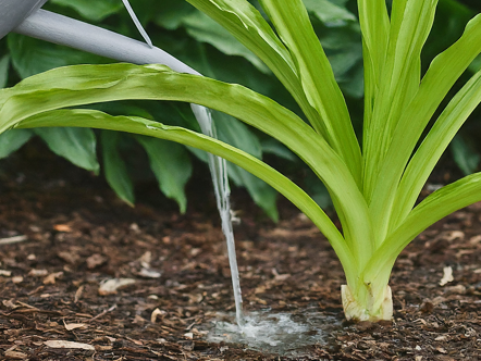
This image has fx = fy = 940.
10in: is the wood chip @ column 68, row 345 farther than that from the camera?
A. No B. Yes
B. Yes
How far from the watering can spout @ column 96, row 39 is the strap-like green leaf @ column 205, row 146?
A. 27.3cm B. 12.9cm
B. 12.9cm
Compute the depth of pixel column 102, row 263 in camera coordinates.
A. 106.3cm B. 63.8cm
A. 106.3cm
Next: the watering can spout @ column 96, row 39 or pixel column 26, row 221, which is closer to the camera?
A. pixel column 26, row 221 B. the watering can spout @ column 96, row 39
B. the watering can spout @ column 96, row 39
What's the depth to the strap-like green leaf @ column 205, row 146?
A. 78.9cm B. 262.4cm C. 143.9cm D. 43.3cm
A. 78.9cm
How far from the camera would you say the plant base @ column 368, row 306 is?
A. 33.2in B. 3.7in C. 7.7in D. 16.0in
A. 33.2in
